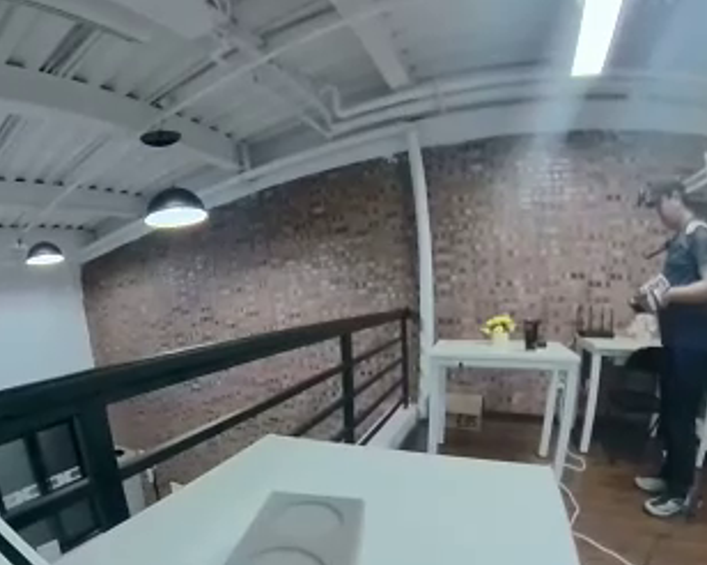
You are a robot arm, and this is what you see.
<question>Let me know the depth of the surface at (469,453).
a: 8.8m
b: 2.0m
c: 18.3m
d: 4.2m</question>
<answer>b</answer>
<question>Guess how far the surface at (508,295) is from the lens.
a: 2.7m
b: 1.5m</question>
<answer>a</answer>
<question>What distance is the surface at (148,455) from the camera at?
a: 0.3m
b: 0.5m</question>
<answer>b</answer>
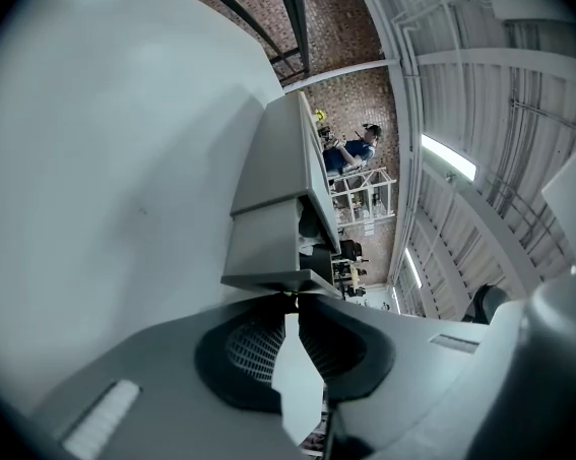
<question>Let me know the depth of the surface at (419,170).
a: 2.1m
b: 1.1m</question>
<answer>a</answer>
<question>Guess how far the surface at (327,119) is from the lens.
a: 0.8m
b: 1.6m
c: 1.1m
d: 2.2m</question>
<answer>d</answer>
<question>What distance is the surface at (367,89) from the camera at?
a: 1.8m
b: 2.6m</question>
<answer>a</answer>
